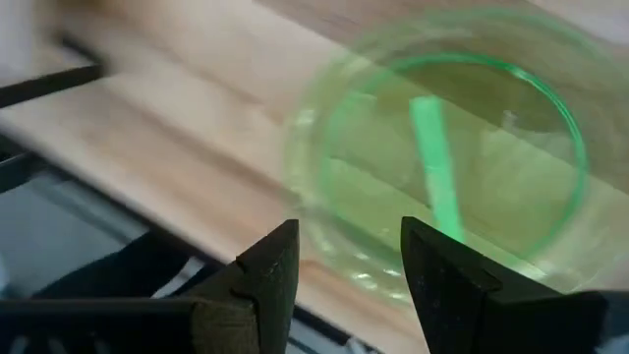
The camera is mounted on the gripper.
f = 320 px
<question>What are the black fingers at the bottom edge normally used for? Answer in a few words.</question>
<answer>Gripping and picking up objects</answer>
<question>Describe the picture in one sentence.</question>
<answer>Two black gripper fingers are above a wooden surface holding a round, translucent green dish with a bright green strip in it.</answer>
<question>The distance from the gripper fingertips to the plate at (x=441, y=157) is what in millimeters?</question>
<answer>~75 mm</answer>
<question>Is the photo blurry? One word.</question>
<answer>Yes</answer>
